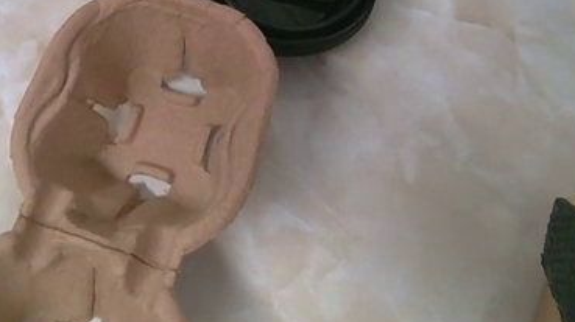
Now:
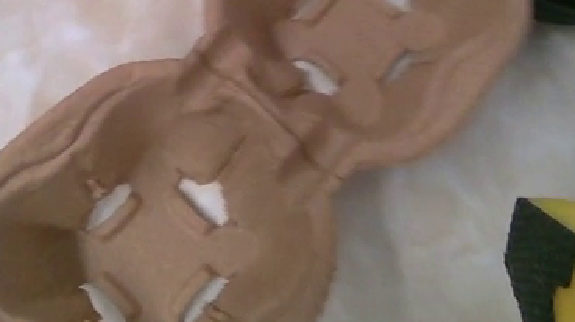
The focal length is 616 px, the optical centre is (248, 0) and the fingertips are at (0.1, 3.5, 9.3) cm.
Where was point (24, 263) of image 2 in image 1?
out of view
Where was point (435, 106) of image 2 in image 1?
[228, 172]
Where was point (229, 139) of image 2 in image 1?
[84, 276]
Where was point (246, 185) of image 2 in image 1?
[115, 309]
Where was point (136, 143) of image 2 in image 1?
[7, 319]
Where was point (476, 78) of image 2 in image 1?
[251, 136]
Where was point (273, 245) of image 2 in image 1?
out of view
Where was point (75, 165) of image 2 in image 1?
out of view
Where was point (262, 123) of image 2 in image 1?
[96, 253]
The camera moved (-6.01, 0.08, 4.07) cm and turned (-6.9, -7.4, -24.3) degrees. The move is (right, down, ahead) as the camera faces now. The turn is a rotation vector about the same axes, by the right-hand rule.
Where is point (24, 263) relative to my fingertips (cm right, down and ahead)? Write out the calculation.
Match in image 1: out of view, so can't triangulate
Estimated depth ≈ 19.2 cm
Right of the camera ≈ -7.1 cm
Down from the camera ≈ 8.3 cm
Offset = (right, down, depth) - fingertips = (-7.1, 8.3, 19.2) - (0.1, 3.5, 9.3) = (-7.2, 4.8, 9.9) cm
Would the fingertips close on that exact spot? no
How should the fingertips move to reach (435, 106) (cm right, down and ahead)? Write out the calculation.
Match in image 1: (228, 172)
Lens distortion: small
Without the rotation = (228, 172) rotated by (6.9, 7.4, 24.3) degrees = (253, 90)
Disparity in x = 253 - 435 = -182 px
Pixels from centre = 253 - 248 = 5 px
Depth = (focal length · move right - pixels from centre · move ahead) / disparity = (616 · (-6.01) - 5 · 4.07) / (-182) = (-3702.16 - 20.35) / (-182) = -3722.51 / (-182) = 20.5 cm
Right of the camera = (x - centre x) · depth / focal length = (435 - 248) · 20.5 / 616 = 6.2 cm
Down from the camera = (y - centre y) · depth / focal length = (106 - 0) · 20.5 / 616 = 3.5 cm
Offset = (right, down, depth) - fingertips = (6.2, 3.5, 20.5) - (0.1, 3.5, 9.3) = (6.1, 0.0, 11.2) cm
Would the fingertips close on that exact spot? no
